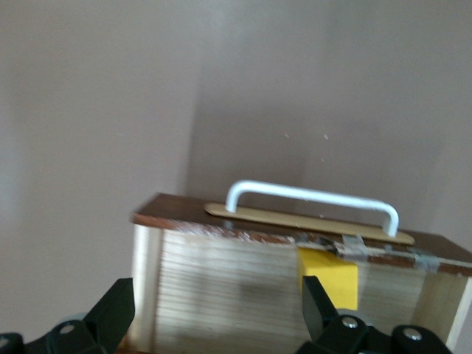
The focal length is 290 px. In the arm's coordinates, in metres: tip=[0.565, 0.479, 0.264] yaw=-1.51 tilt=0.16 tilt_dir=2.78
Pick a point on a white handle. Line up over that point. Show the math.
White handle: at (245, 186)
Going straight down, the gripper lands at: (230, 219)
Offset right in the image ≈ 0.011 m
Offset up in the image ≈ 0.023 m
Image right, in the arm's axes = (cos(yaw), sin(yaw)) = (cos(-1.51), sin(-1.51)) = (0.061, -0.998)
Image up, in the arm's axes = (-sin(yaw), cos(yaw)) = (0.998, 0.061)
Move = offset right × image right + offset up × image up = 0.011 × (0.061, -0.998) + 0.023 × (0.998, 0.061) = (0.024, -0.010) m
Target = tip + move = (0.565, 0.479) + (0.024, -0.010) = (0.589, 0.469) m
Length of the move = √(0.024² + (-0.010)²) = 0.026 m
Already lined up (within 0.02 m)? 0.026 ≥ 0.02, so no
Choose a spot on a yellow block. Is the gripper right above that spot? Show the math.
Yellow block: at (336, 274)
Going straight down, the gripper lands at: (230, 219)
Offset right in the image ≈ 0.095 m
Offset up in the image ≈ -0.052 m
Image right, in the arm's axes = (cos(yaw), sin(yaw)) = (cos(-1.51), sin(-1.51)) = (0.061, -0.998)
Image up, in the arm's axes = (-sin(yaw), cos(yaw)) = (0.998, 0.061)
Move = offset right × image right + offset up × image up = 0.095 × (0.061, -0.998) + (-0.052) × (0.998, 0.061) = (-0.046, -0.098) m
Target = tip + move = (0.565, 0.479) + (-0.046, -0.098) = (0.519, 0.381) m
Length of the move = √((-0.046)² + (-0.098)²) = 0.108 m
Lined up (within 0.02 m)? 0.108 ≥ 0.02, so no
